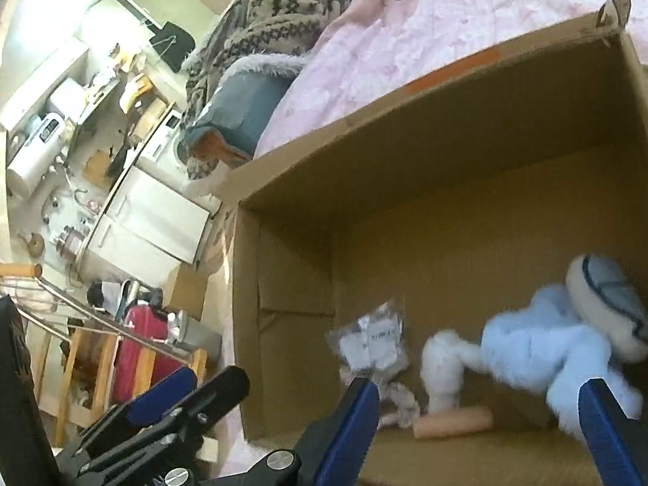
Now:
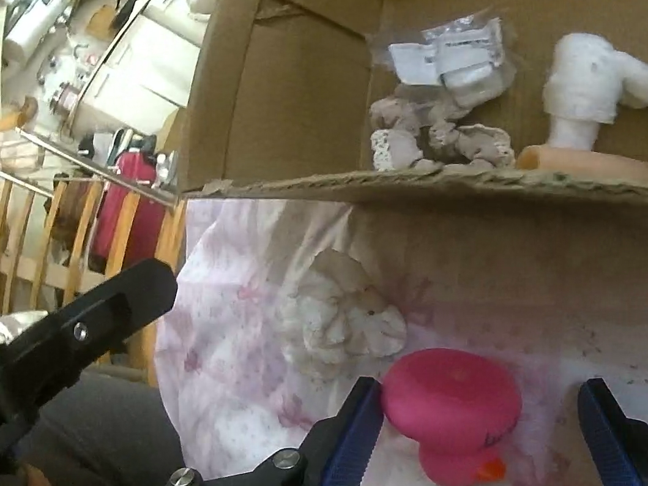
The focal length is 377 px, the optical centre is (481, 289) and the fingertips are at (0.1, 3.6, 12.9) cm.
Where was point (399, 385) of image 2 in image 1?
out of view
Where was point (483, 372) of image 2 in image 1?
out of view
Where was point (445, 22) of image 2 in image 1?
[371, 310]
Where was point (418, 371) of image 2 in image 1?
out of view
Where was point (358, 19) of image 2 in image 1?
[318, 302]
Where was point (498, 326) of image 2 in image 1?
out of view
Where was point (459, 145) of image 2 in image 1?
[391, 397]
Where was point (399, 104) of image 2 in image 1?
[354, 375]
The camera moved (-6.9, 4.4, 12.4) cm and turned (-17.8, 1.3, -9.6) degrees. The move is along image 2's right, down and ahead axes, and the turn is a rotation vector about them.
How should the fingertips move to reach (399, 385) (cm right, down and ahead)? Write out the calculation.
Same point in image 1: out of view, so can't triangulate
Depth by eye: about 11.0 cm
Right of the camera = (x - centre x) * depth / focal length = (399 - 481) * 11.0 / 377 = -2.4 cm
Down from the camera = (y - centre y) * depth / focal length = (385 - 289) * 11.0 / 377 = 2.8 cm
Offset = (right, down, depth) - fingertips = (-2.4, 2.8, 11.0) - (0.1, 3.6, 12.9) = (-2.5, -0.8, -1.9) cm
Is that point where the fingertips would close? maybe
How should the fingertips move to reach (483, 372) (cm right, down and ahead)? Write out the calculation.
Same point in image 1: out of view, so can't triangulate
Depth by eye: about 11.7 cm
Right of the camera = (x - centre x) * depth / focal length = (483 - 481) * 11.7 / 377 = 0.1 cm
Down from the camera = (y - centre y) * depth / focal length = (372 - 289) * 11.7 / 377 = 2.6 cm
Offset = (right, down, depth) - fingertips = (0.1, 2.6, 11.7) - (0.1, 3.6, 12.9) = (0.0, -1.0, -1.2) cm
Is that point where the fingertips would close? maybe
